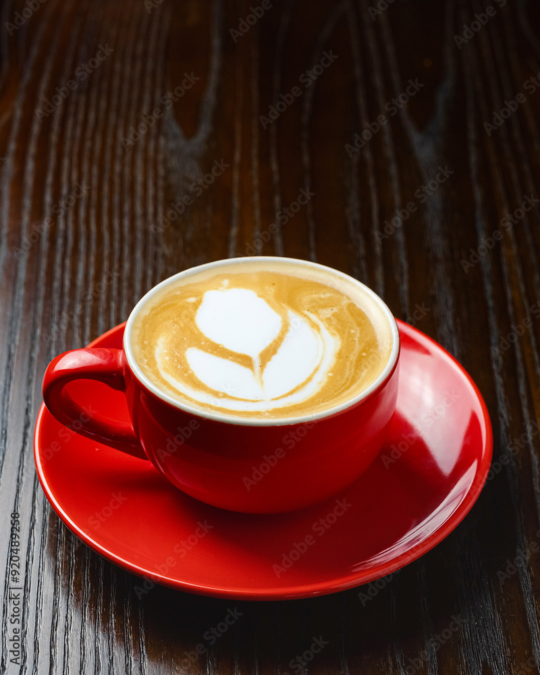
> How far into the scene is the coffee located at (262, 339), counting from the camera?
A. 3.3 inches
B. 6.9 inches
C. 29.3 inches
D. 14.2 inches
D
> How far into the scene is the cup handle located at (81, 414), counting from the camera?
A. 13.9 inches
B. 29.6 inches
A
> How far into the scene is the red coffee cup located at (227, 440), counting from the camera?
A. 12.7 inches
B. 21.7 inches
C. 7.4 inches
A
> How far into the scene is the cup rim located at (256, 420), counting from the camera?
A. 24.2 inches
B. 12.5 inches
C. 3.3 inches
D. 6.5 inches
B
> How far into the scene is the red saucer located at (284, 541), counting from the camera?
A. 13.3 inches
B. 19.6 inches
A
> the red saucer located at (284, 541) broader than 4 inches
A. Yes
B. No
A
